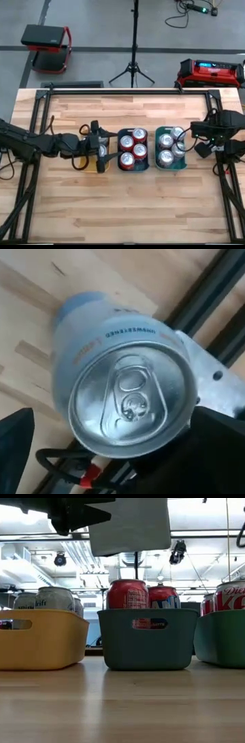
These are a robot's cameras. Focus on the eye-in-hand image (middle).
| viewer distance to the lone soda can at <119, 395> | 10cm |
